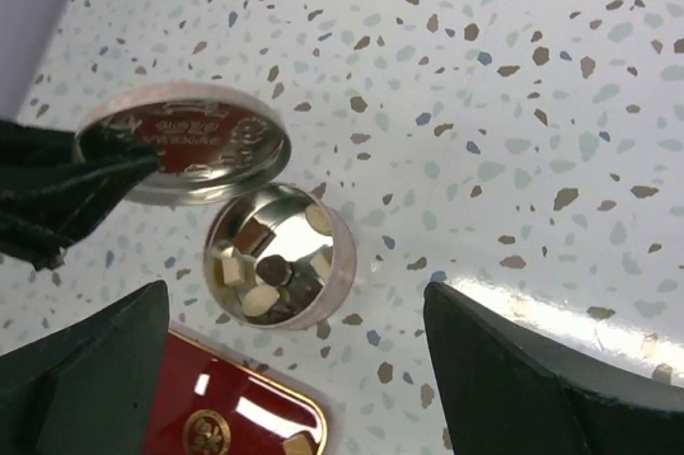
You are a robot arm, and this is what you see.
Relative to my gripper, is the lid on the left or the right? left
